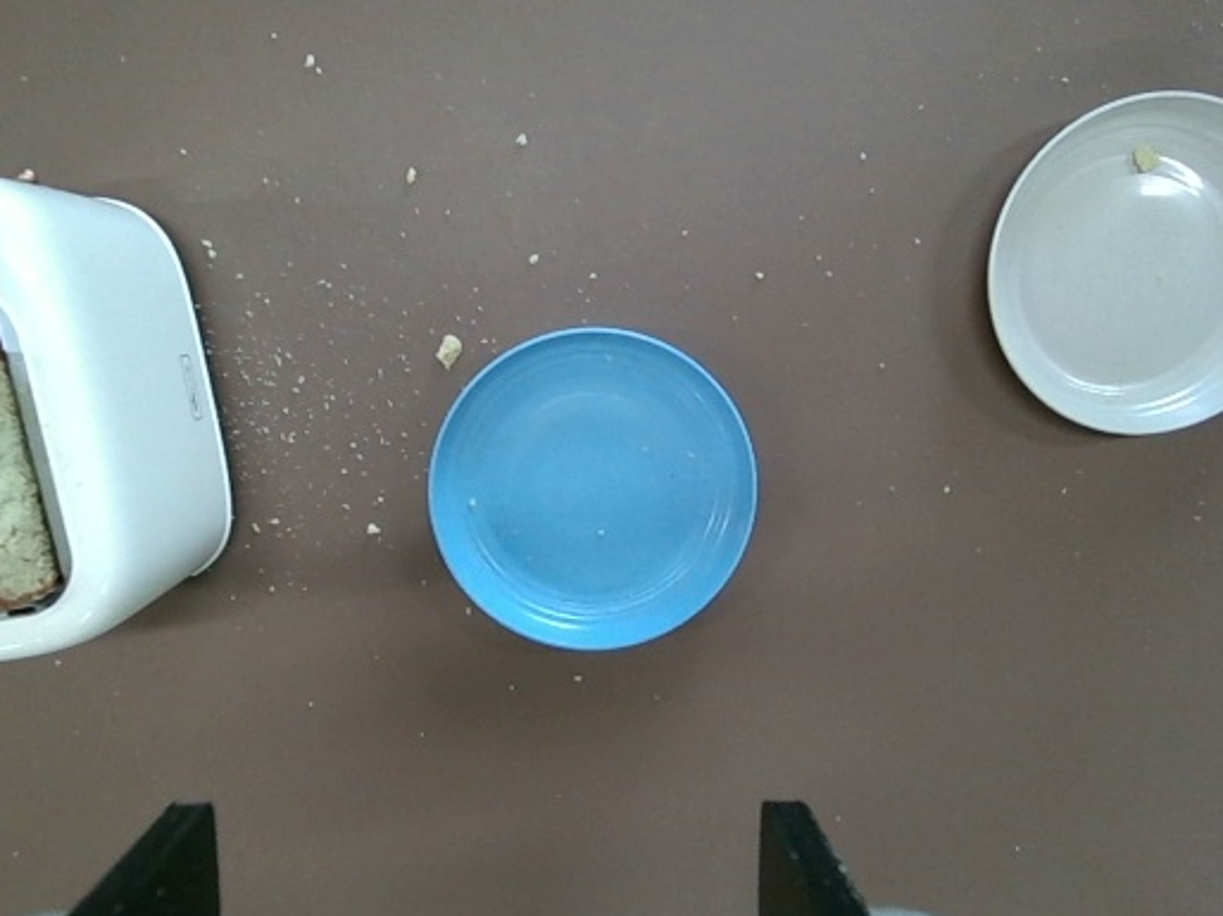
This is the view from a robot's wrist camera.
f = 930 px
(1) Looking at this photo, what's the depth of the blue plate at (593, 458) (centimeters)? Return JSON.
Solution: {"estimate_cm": 57.2}
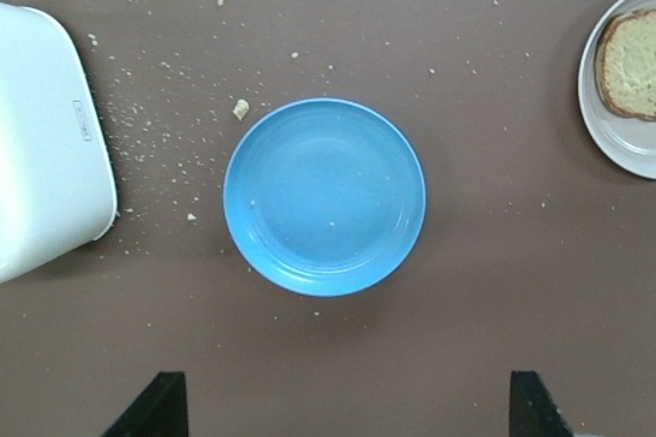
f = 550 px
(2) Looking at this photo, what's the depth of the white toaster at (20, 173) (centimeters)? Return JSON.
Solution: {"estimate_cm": 40.6}
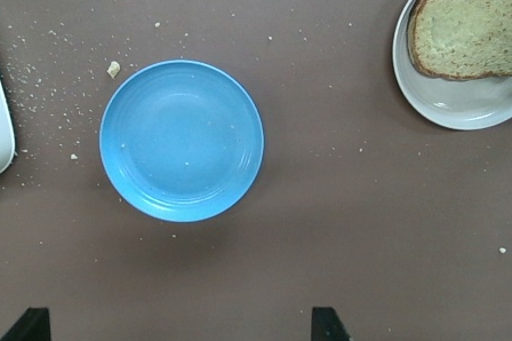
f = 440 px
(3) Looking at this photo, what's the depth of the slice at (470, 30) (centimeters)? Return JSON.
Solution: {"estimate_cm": 51.0}
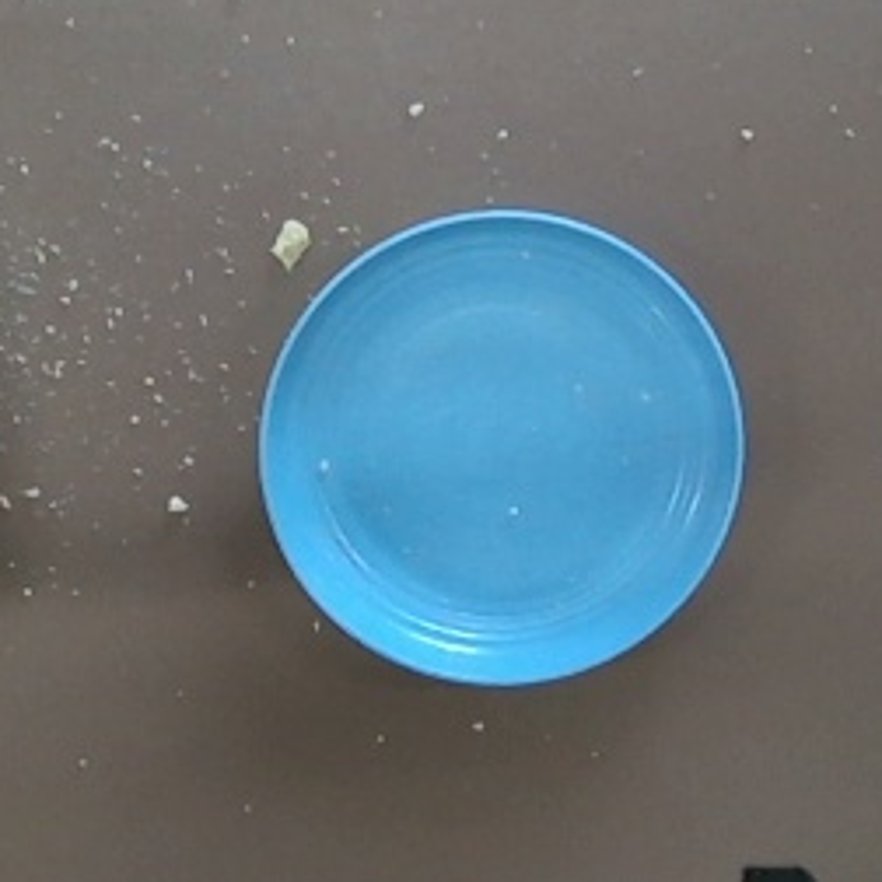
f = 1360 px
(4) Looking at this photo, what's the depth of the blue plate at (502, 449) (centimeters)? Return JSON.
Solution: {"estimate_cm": 57.5}
